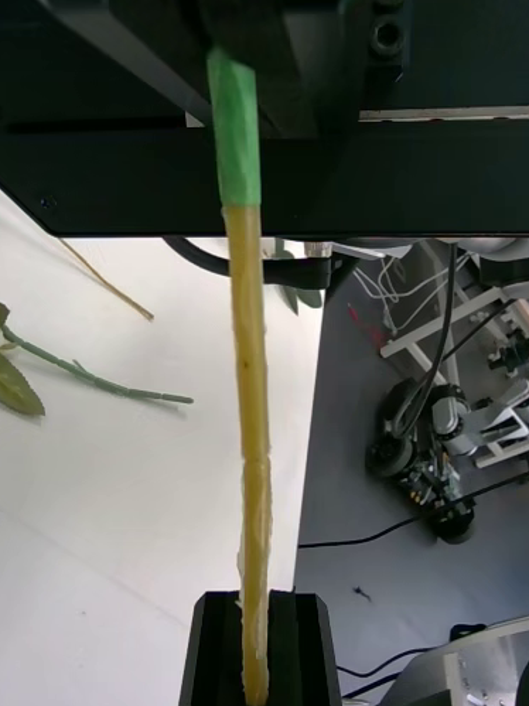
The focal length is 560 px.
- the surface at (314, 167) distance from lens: 0.090 metres
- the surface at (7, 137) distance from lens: 0.095 metres
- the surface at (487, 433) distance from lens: 2.333 metres
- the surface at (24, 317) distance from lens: 0.403 metres
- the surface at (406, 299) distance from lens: 3.492 metres
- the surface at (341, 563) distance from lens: 1.835 metres
